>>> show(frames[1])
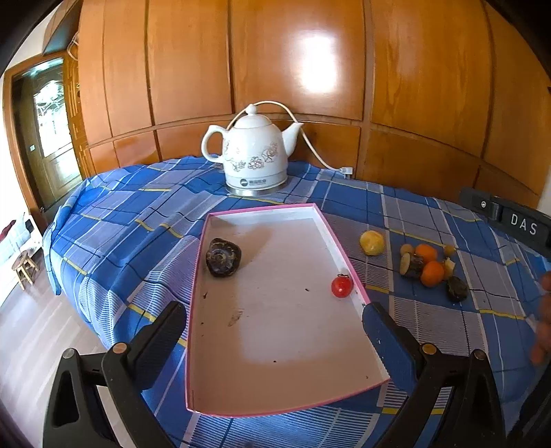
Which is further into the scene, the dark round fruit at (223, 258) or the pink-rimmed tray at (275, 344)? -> the dark round fruit
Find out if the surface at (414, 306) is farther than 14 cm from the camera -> yes
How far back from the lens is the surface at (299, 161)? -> 59.8 cm
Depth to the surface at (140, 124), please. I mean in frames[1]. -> 67.4 cm
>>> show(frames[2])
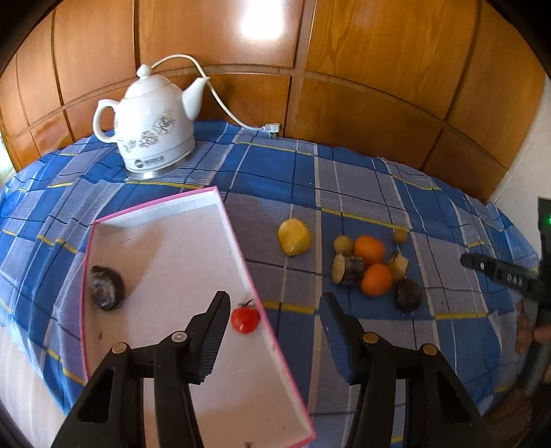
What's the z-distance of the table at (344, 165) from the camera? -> 39.7 cm
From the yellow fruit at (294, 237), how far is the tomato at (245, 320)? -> 11.1 cm
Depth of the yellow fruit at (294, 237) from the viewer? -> 24.4 cm
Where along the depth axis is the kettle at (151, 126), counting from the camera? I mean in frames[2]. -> 25.5 cm
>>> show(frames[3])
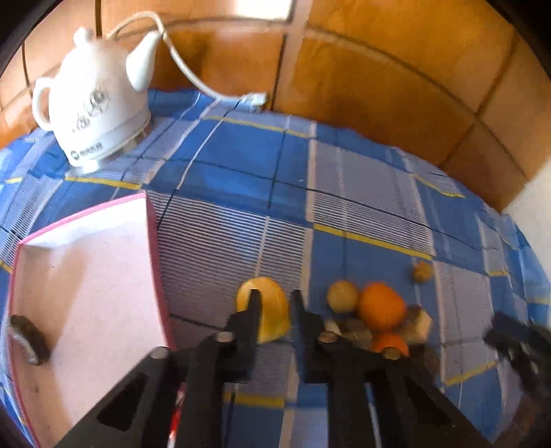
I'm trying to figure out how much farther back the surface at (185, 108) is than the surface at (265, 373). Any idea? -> 15.7 cm
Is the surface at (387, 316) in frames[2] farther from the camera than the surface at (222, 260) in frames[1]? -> no
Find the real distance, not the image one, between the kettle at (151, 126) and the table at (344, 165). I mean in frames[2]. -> 36.6 cm
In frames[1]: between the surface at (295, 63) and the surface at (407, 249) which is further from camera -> the surface at (295, 63)
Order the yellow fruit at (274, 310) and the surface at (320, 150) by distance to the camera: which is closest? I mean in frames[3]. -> the yellow fruit at (274, 310)
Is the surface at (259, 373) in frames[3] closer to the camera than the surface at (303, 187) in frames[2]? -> yes
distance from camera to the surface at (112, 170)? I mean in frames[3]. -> 19.6 cm
